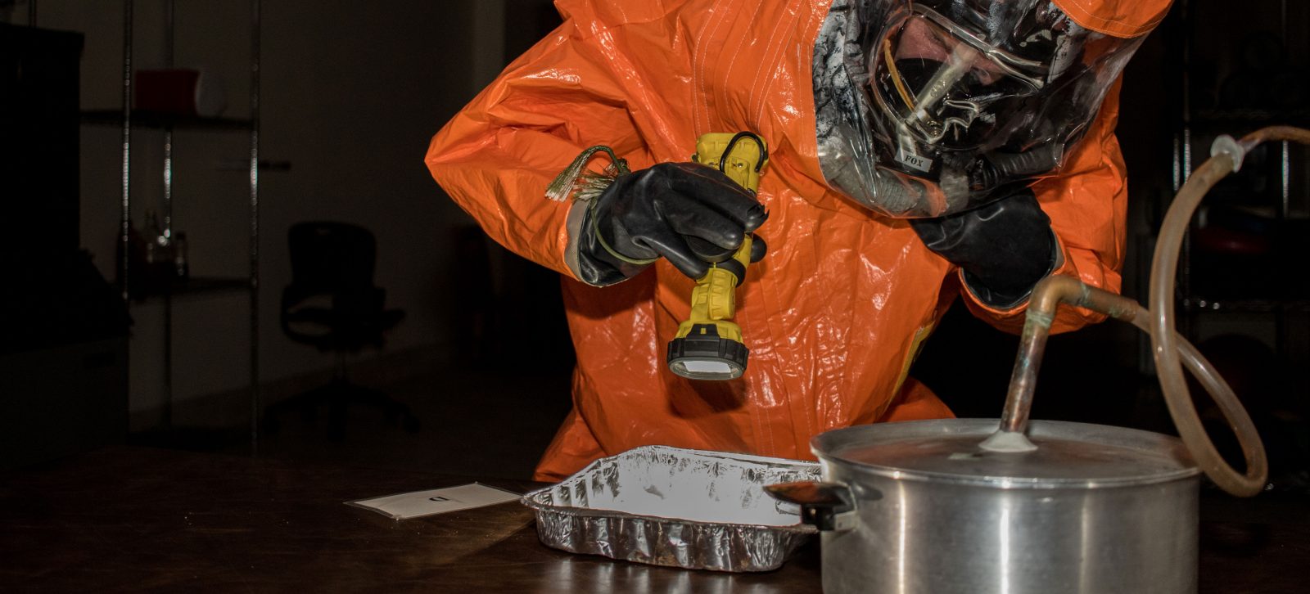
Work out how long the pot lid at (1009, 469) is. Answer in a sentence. It's 30 cm long.
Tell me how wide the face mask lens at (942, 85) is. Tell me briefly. 13 cm wide.
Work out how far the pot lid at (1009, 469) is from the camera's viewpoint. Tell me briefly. Depth: 132 cm.
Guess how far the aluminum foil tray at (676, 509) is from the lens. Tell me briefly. Estimated at 178 cm.
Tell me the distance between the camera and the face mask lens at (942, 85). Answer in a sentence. That's 163 cm.
